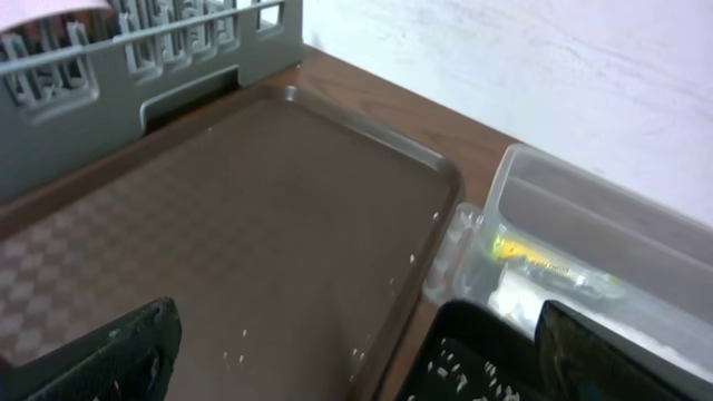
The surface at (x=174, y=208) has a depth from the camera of 32.1 cm.
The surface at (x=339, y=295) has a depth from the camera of 29.4 cm.
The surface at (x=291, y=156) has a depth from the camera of 40.8 cm.
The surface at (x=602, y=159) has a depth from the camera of 51.6 cm.
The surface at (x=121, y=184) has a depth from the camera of 32.7 cm.
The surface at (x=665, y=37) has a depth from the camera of 42.1 cm.
